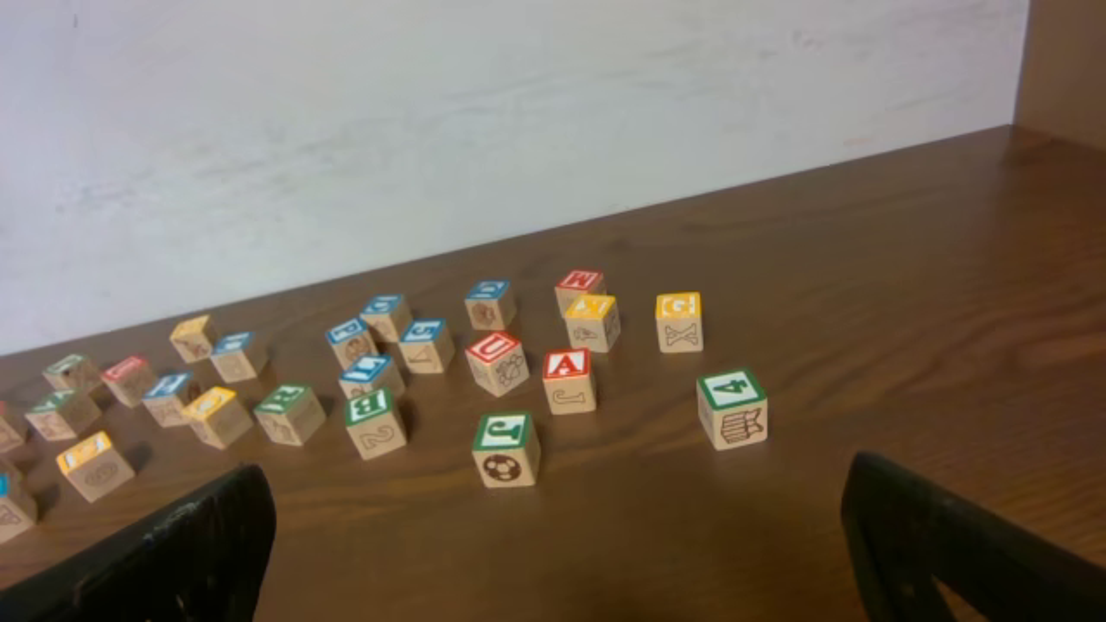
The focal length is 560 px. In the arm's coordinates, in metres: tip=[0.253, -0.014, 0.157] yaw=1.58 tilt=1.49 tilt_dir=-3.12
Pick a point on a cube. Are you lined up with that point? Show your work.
Cube: at (374, 424)
Where the gripper would land if lowered straight down: below the image
Offset right in the image ~ -0.142 m
Offset up in the image ~ 0.207 m
Image right, in the arm's axes = (cos(yaw), sin(yaw)) = (cos(1.58), sin(1.58)) = (-0.009, 1.000)
Image up, in the arm's axes = (-sin(yaw), cos(yaw)) = (-1.000, -0.009)
Move = offset right * image right + offset up * image up = -0.142 * (-0.009, 1.000) + 0.207 * (-1.000, -0.009) = (-0.206, -0.144) m
New position = tip + move = (0.253, -0.014) + (-0.206, -0.144) = (0.047, -0.158) m
Distance to move = sqrt((-0.206)**2 + (-0.144)**2) = 0.251 m
Lined up (within 0.02 m)? 0.251 >= 0.02, so no
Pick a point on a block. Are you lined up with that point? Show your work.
Block: at (731, 394)
Where the gripper would land if lowered straight down: below the image
Offset right in the image ~ 0.073 m
Offset up in the image ~ 0.178 m
Image right, in the arm's axes = (cos(yaw), sin(yaw)) = (cos(1.58), sin(1.58)) = (-0.009, 1.000)
Image up, in the arm's axes = (-sin(yaw), cos(yaw)) = (-1.000, -0.009)
Move = offset right * image right + offset up * image up = 0.073 * (-0.009, 1.000) + 0.178 * (-1.000, -0.009) = (-0.179, 0.071) m
New position = tip + move = (0.253, -0.014) + (-0.179, 0.071) = (0.074, 0.057) m
Distance to move = sqrt((-0.179)**2 + 0.071**2) = 0.193 m
Lined up (within 0.02 m)? 0.193 >= 0.02, so no
